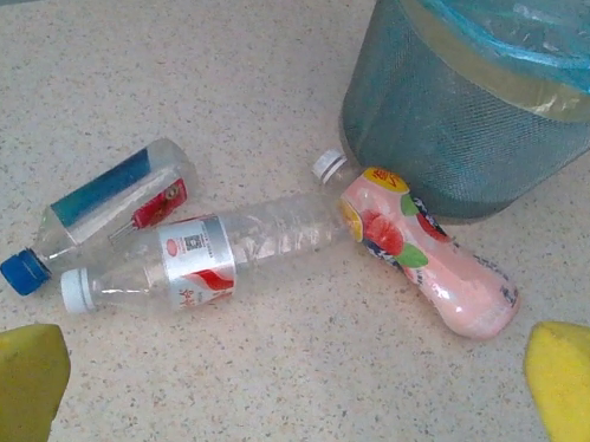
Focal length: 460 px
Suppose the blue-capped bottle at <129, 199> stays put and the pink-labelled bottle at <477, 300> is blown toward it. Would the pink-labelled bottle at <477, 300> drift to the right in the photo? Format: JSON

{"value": "no"}

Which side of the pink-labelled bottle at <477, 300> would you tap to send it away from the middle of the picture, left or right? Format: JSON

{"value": "left"}

